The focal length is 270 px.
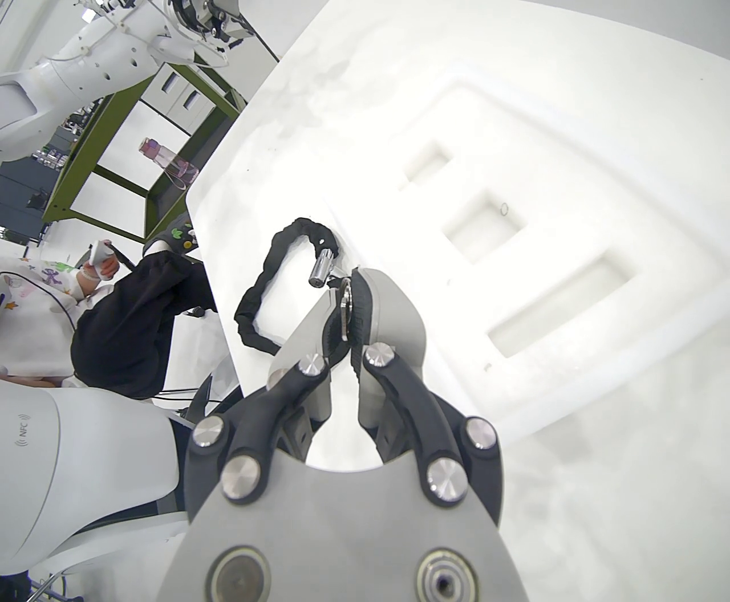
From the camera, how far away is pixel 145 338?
1.896 ft

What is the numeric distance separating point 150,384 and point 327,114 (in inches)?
31.70

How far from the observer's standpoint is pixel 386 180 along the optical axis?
291 mm

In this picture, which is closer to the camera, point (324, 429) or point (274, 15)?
point (324, 429)

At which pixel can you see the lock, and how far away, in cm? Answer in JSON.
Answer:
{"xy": [254, 293], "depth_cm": 40.2}

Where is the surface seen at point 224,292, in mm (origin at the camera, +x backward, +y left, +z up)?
(-471, 225, -3)

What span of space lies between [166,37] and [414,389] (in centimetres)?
57.3

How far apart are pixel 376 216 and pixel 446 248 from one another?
0.283 feet

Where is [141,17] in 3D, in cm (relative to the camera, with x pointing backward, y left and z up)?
(-34.4, 30.1, 38.9)

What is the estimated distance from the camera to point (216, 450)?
0.215 ft

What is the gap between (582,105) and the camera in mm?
228

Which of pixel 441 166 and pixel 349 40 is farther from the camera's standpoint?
pixel 349 40

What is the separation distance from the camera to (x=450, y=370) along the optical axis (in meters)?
0.210

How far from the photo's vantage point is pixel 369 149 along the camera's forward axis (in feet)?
1.025

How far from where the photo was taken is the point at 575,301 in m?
0.177

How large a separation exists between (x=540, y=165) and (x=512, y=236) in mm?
64

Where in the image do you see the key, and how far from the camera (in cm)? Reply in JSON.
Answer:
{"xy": [345, 310], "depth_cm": 11.7}

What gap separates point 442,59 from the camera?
33.1 cm
